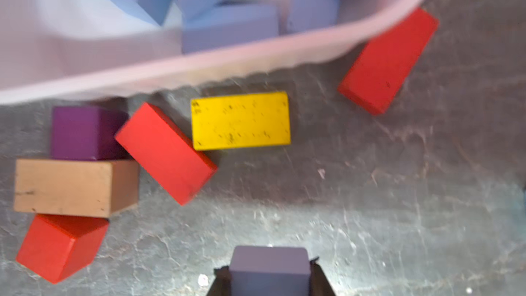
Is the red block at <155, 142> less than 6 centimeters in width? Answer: yes
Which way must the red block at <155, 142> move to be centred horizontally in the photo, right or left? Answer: right
